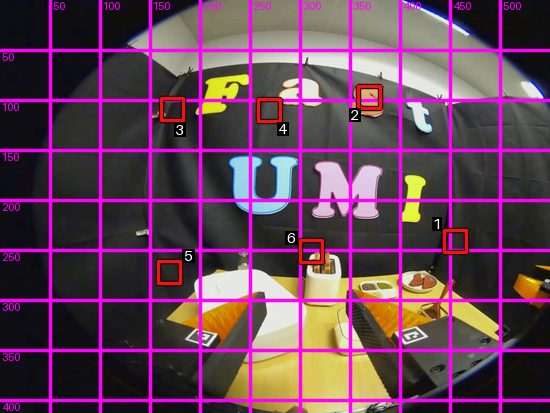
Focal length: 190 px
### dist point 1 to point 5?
approx 64 in

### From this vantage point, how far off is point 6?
It's 35 in away.

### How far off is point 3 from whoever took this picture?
Depth: 34 in.

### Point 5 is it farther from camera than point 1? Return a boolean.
True

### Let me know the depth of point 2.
Estimated at 29 in.

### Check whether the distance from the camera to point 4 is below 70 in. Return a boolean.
True

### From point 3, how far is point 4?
Best guess: 25 in.

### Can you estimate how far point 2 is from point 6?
Straight line: 40 in.

